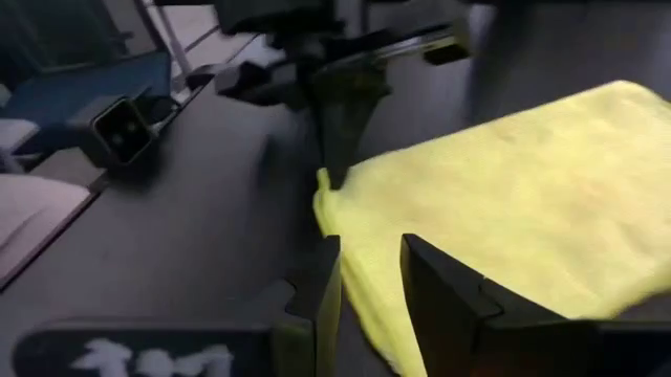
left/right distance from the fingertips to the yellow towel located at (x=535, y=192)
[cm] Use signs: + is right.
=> 12.3
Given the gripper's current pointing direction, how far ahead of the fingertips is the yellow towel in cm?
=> 11.8
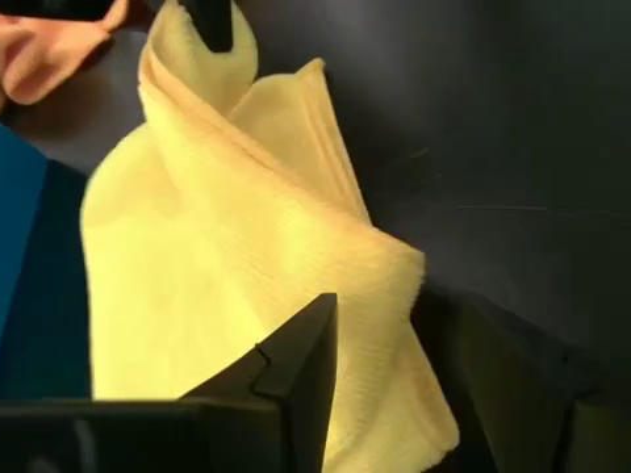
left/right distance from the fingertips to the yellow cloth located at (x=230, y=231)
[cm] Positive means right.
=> -5.6
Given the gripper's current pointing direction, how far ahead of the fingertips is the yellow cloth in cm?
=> 4.5
